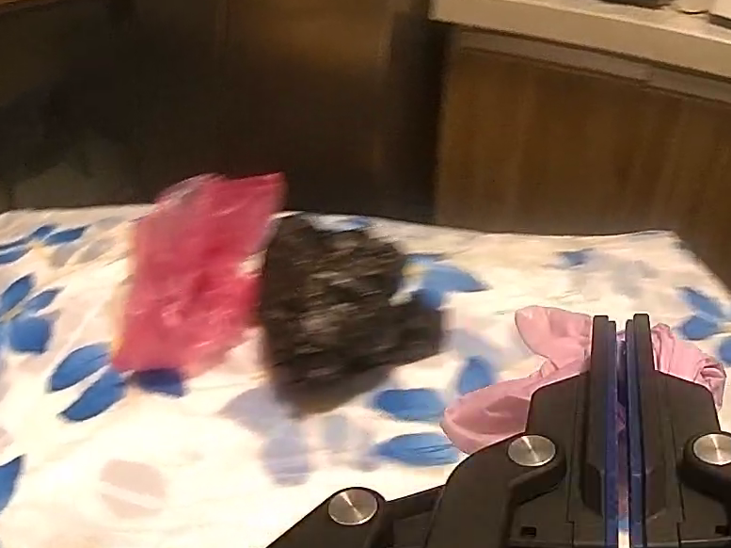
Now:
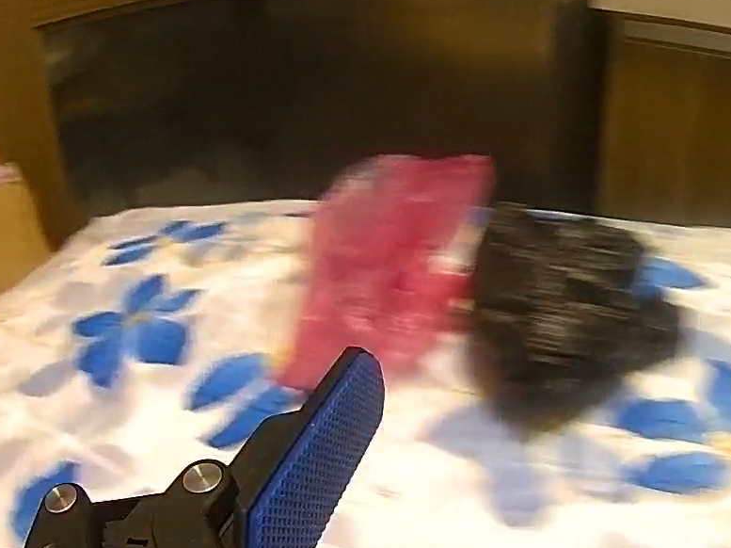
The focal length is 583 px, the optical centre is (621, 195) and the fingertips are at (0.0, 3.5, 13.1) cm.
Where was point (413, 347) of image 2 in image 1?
[216, 339]
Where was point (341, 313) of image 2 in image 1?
[159, 310]
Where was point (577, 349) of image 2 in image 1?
[337, 344]
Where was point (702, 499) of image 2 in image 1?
[434, 472]
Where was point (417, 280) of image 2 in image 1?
[221, 282]
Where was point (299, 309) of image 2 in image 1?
[127, 306]
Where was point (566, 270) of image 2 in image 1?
[332, 276]
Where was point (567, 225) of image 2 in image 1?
[343, 236]
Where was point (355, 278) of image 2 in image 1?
[172, 280]
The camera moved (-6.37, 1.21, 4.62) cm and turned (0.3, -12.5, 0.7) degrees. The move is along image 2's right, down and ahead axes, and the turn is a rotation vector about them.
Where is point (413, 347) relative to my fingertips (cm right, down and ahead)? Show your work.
Same point in image 1: (216, 339)
Lens distortion: too large to triangulate
Depth ≈ 25.7 cm
Right of the camera ≈ -9.8 cm
Down from the camera ≈ 7.2 cm
Offset = (right, down, depth) - fingertips = (-9.8, 7.2, 25.7) - (0.0, 3.5, 13.1) = (-9.8, 3.7, 12.6) cm
Between the fingers? no
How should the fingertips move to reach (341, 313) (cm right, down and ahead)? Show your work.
Same point in image 1: (159, 310)
Lens distortion: too large to triangulate
Depth ≈ 22.3 cm
Right of the camera ≈ -11.9 cm
Down from the camera ≈ 5.0 cm
Offset = (right, down, depth) - fingertips = (-11.9, 5.0, 22.3) - (0.0, 3.5, 13.1) = (-11.9, 1.5, 9.2) cm
Between the fingers? no
